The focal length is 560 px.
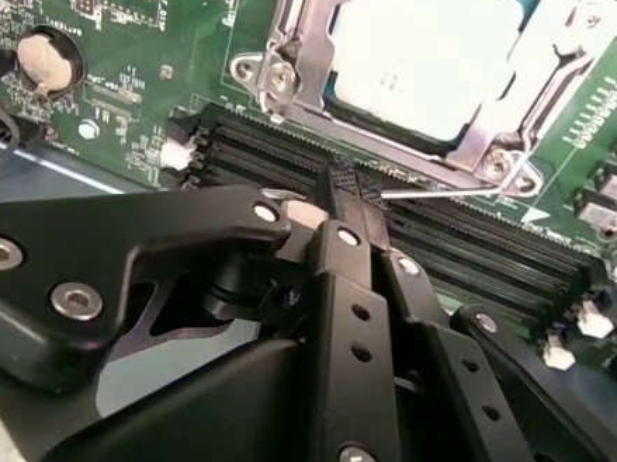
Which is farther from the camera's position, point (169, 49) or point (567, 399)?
point (169, 49)

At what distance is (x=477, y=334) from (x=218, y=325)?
0.171 feet

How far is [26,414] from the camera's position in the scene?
0.065 m

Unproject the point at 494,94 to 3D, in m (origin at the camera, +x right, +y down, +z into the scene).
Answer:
(0.050, -0.037, 0.152)

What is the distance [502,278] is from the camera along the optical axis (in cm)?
19.7

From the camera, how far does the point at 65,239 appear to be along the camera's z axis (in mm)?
79

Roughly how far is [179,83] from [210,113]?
1.5cm

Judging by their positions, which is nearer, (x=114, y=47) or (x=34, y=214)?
(x=34, y=214)

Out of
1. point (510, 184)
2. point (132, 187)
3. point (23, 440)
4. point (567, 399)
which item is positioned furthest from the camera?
point (132, 187)

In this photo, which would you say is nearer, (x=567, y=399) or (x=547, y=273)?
(x=567, y=399)

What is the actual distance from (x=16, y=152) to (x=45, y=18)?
0.056 meters

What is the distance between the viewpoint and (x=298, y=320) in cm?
9.8

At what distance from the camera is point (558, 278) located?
0.620 feet

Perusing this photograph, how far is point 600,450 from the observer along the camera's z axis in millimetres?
91

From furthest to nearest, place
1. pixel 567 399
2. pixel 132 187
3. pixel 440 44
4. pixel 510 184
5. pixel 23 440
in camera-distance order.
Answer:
pixel 132 187 → pixel 510 184 → pixel 440 44 → pixel 567 399 → pixel 23 440

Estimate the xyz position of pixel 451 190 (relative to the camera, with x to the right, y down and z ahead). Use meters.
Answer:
(0.046, -0.013, 0.182)

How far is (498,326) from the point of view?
0.395ft

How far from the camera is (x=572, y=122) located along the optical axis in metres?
0.159

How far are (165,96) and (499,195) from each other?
0.377ft

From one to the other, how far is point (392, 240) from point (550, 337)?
65 mm

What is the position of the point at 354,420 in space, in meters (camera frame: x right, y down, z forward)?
(0.006, 0.023, 0.068)

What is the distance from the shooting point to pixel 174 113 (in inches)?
7.50

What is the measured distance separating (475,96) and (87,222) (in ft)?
0.364
